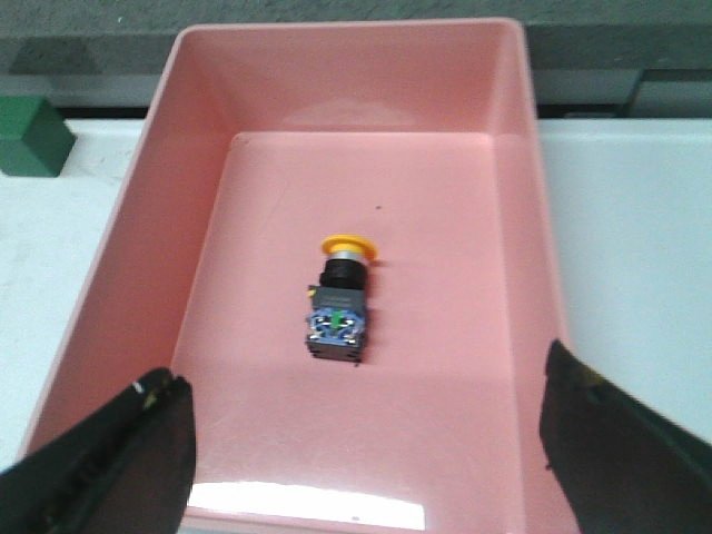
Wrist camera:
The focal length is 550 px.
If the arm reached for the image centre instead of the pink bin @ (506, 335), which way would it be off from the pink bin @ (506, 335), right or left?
Left.
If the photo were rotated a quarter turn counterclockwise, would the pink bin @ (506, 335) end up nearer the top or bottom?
Top.
